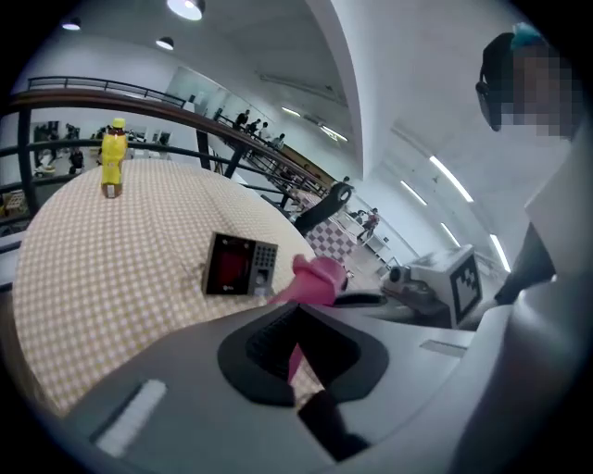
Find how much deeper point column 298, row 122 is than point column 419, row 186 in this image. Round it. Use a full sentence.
Behind point column 419, row 186, at a greater camera distance, sits point column 298, row 122, by 1.2 m.
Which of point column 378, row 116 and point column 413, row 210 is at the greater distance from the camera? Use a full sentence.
Of the two, point column 378, row 116 and point column 413, row 210, the farther is point column 413, row 210.
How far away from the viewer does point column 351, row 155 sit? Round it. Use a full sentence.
Relative to the camera, point column 351, row 155 sits at a depth of 5.7 m.
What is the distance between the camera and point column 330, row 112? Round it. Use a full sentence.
The distance between the lens and point column 330, row 112 is 4.2 m.
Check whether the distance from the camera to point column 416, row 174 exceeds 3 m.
Yep.
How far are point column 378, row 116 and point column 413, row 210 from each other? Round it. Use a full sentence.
Measured in 3D, the distance from point column 378, row 116 to point column 413, row 210 is 5.3 m.
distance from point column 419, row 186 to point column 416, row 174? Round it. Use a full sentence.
distance from point column 419, row 186 to point column 416, row 174 is roughly 0.9 m
